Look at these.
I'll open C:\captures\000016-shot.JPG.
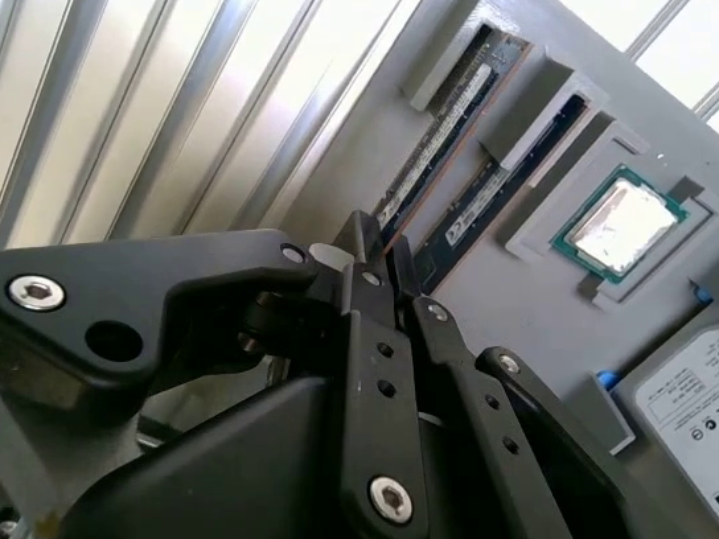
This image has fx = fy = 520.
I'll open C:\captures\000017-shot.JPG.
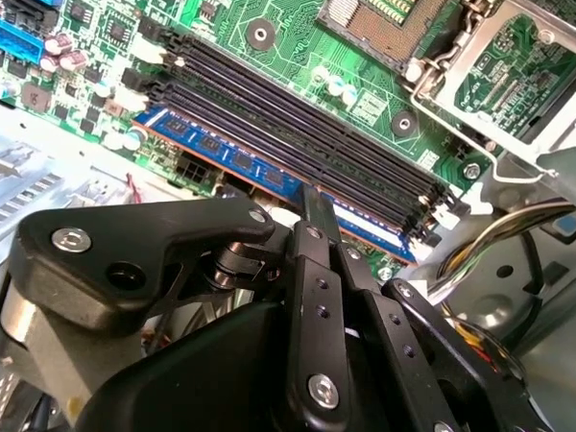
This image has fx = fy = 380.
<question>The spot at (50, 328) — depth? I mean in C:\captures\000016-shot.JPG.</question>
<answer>around 6.2 centimetres</answer>
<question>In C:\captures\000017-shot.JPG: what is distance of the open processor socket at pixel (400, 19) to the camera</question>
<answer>around 15.5 centimetres</answer>
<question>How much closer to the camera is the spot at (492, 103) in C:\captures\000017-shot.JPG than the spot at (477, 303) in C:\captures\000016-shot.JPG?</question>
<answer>5.3 centimetres</answer>
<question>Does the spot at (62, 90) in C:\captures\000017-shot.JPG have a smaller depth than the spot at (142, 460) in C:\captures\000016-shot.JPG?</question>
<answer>no</answer>
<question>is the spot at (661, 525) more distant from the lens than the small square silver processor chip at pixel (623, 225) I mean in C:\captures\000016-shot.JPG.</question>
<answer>no</answer>
